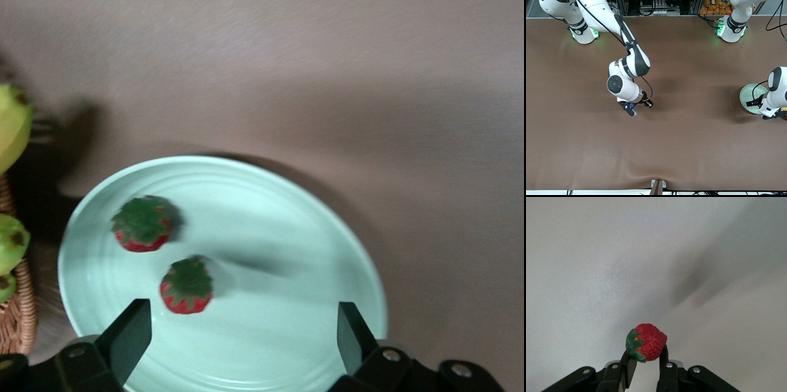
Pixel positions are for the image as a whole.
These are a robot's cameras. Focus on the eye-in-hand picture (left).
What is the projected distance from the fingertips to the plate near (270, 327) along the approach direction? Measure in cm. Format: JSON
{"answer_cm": 4.6}
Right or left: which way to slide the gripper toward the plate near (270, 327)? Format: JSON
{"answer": "right"}
